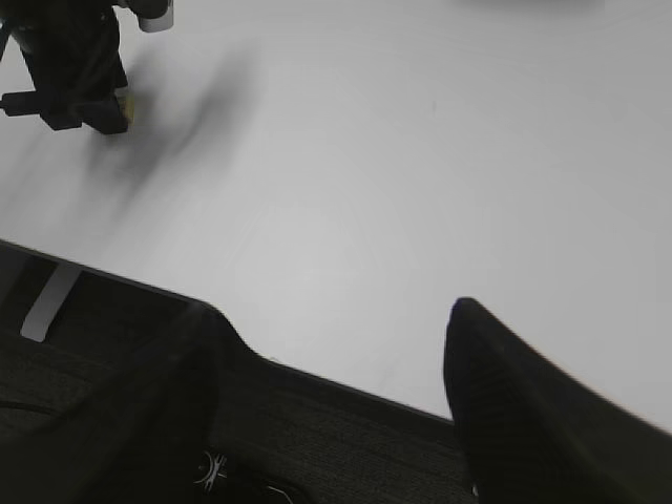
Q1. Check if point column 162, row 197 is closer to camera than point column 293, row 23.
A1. yes

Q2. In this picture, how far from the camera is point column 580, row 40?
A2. Point column 580, row 40 sits about 0.439 m away.

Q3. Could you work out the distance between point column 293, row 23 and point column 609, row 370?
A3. I get 0.383 m.

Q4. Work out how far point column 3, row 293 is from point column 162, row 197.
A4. Around 0.929 m.

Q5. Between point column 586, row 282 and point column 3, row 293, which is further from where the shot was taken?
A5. It would be point column 3, row 293.

